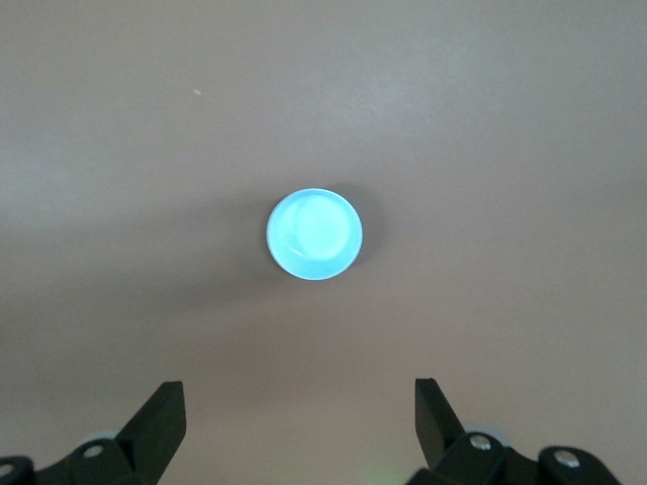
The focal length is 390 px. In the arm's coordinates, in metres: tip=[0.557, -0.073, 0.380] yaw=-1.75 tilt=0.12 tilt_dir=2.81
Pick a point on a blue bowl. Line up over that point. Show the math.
Blue bowl: at (313, 224)
Spot straight below the gripper: (320, 223)
Error right in the picture ≈ -0.009 m
Error up in the picture ≈ -0.003 m
Picture right, in the arm's axes = (cos(yaw), sin(yaw)) = (cos(-1.75), sin(-1.75)) = (-0.178, -0.984)
Picture up, in the arm's axes = (-sin(yaw), cos(yaw)) = (0.984, -0.178)
Move = error right × picture right + error up × picture up = -0.009 × (-0.178, -0.984) + (-0.003) × (0.984, -0.178) = (-0.001, 0.009) m
New position = tip + move = (0.557, -0.073) + (-0.001, 0.009) = (0.556, -0.064) m
Length of the move = √((-0.001)² + 0.009²) = 0.009 m
Lined up before moving (within 0.02 m)? 0.009 < 0.02, so yes
